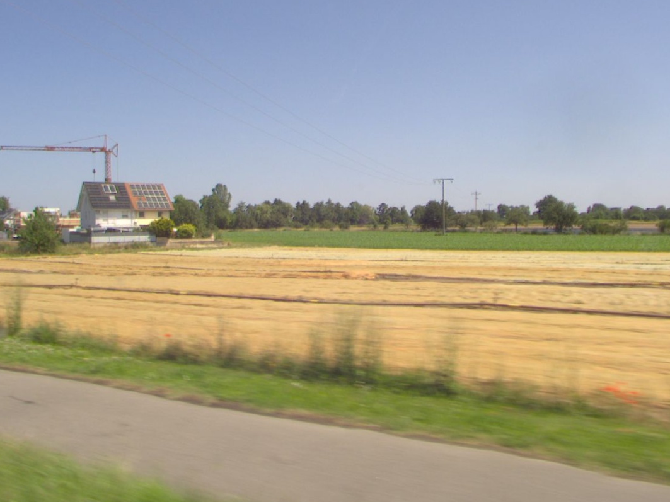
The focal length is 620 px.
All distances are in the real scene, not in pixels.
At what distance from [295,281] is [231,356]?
63.9 ft

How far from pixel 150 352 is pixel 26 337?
3.08 m

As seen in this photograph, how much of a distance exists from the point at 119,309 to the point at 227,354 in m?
9.31

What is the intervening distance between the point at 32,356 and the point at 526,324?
413 inches

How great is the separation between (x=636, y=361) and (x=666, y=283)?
1848 cm

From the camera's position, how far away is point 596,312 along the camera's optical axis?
1599 cm

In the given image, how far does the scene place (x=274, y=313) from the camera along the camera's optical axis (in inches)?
657

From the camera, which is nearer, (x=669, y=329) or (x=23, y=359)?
(x=23, y=359)

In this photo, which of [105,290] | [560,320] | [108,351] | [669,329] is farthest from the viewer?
[105,290]

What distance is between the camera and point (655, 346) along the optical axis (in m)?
11.7

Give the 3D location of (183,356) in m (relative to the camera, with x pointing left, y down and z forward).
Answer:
(2.38, 1.58, 9.60)

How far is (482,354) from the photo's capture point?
10.7 m

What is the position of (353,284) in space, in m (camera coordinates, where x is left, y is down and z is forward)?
(-0.75, 1.40, 26.88)

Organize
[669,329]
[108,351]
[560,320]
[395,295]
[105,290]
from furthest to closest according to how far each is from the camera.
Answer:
1. [105,290]
2. [395,295]
3. [560,320]
4. [669,329]
5. [108,351]

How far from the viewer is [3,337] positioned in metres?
11.6

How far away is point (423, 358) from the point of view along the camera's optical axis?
10297mm

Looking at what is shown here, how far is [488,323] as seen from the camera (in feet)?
49.1

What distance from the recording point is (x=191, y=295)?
22781mm

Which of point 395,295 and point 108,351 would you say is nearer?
point 108,351

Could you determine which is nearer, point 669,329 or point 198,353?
point 198,353

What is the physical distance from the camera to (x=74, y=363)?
30.4ft

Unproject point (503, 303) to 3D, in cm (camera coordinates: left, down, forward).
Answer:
(-497, 147, 1852)

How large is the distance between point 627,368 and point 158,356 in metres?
7.43
